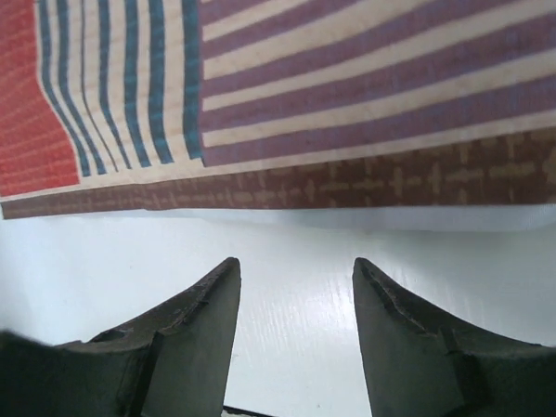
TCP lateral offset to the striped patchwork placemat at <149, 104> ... 3.5 in to the left
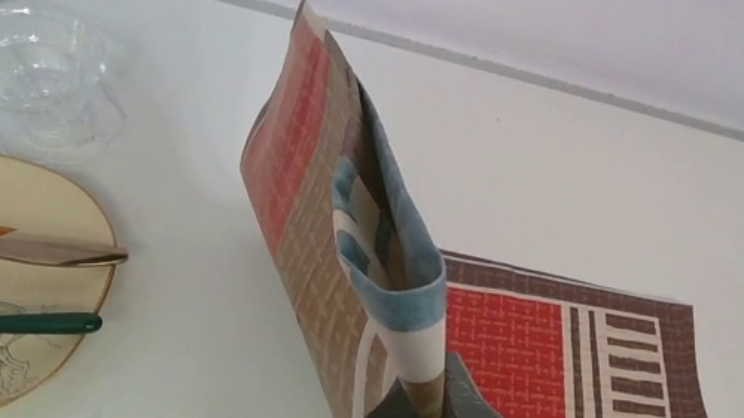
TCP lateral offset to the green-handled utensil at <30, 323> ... 10.6 in to the left
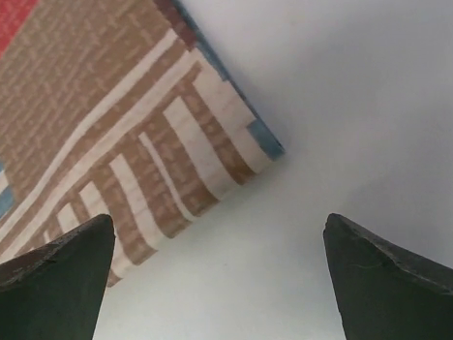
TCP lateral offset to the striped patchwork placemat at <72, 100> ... 3.5 in to the left
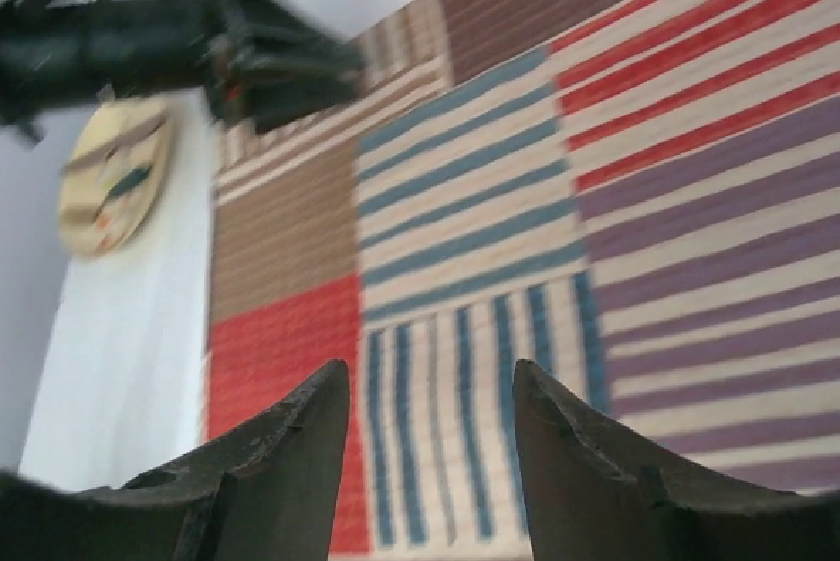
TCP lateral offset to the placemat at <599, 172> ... 3.5 in to the right
